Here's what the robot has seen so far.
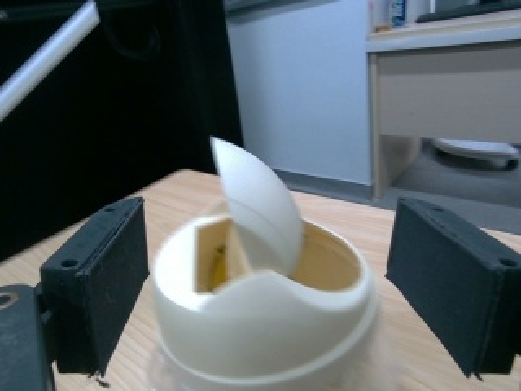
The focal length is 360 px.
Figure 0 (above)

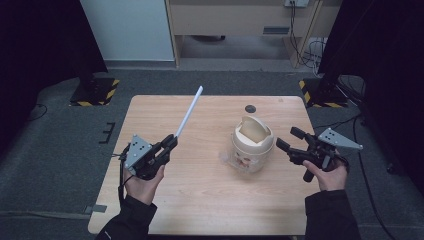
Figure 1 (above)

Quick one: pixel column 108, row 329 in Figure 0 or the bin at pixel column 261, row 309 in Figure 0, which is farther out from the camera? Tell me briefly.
The bin at pixel column 261, row 309 in Figure 0 is farther.
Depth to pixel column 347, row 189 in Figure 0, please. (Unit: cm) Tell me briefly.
Roughly 176.6 cm.
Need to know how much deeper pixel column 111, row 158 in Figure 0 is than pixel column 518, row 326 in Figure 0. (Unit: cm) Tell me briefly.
146.2 cm, approximately.
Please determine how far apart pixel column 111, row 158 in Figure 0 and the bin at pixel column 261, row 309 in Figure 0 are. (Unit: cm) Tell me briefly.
That's roughly 153.9 cm.
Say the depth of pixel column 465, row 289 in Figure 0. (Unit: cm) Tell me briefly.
Close to 7.3 cm.
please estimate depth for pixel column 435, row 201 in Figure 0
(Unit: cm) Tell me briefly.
Looks like 158.3 cm.
